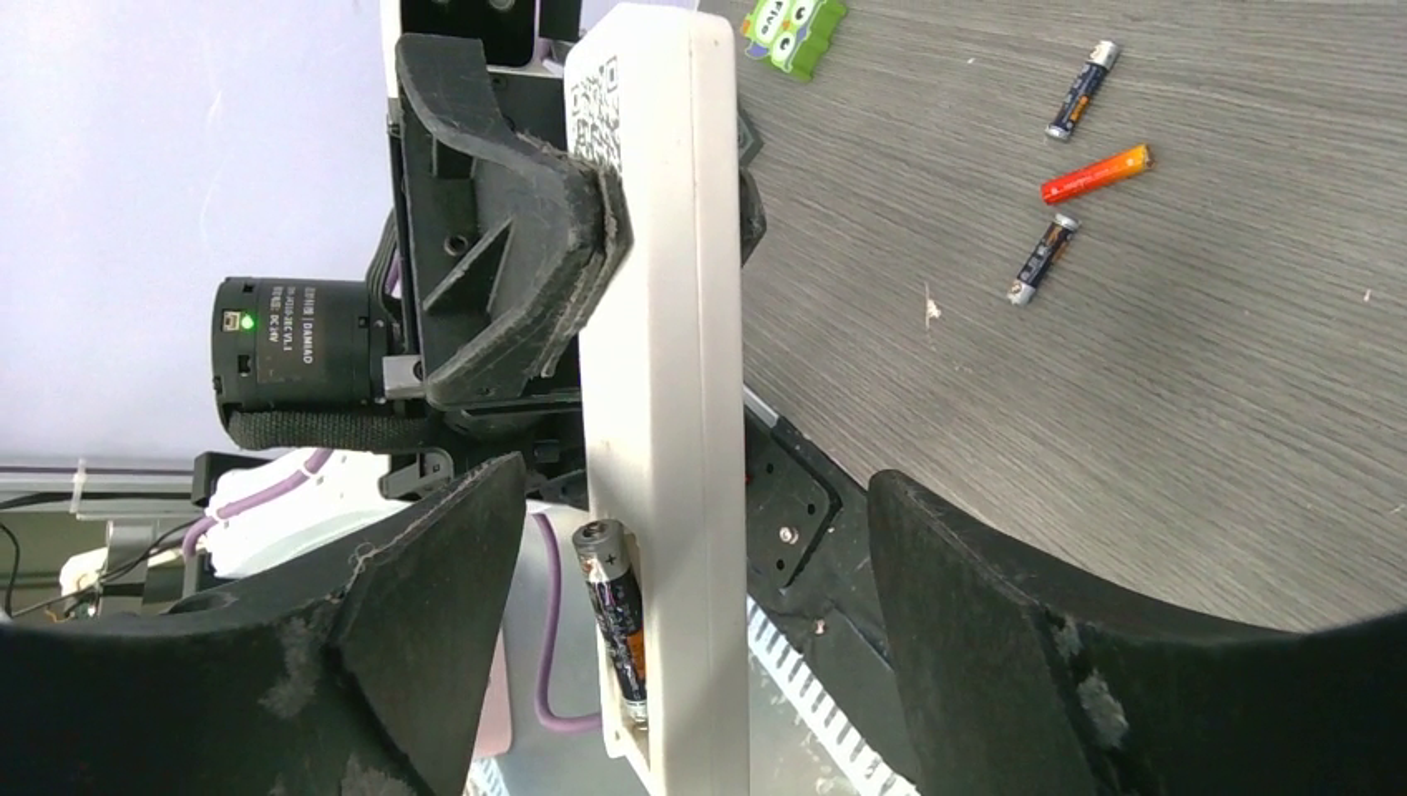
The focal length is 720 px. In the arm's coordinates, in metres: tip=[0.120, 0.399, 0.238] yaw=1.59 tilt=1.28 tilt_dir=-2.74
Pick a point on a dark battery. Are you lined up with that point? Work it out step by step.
Dark battery: pixel (598, 539)
Spot straight below the gripper: (692, 481)
Gap right in the image ≈ 0.003 m
Gap up in the image ≈ -0.013 m
Image right, in the arm's axes = (cos(yaw), sin(yaw)) = (cos(1.59), sin(1.59)) = (-0.019, 1.000)
Image up, in the arm's axes = (-sin(yaw), cos(yaw)) = (-1.000, -0.019)
Move = gap right × image right + gap up × image up = 0.003 × (-0.019, 1.000) + (-0.013) × (-1.000, -0.019) = (0.013, 0.003) m
Target = tip + move = (0.120, 0.399) + (0.013, 0.003) = (0.133, 0.402) m
Distance to move = √(0.013² + 0.003²) = 0.013 m
Lined up (within 0.02 m)? 0.013 < 0.02, so yes
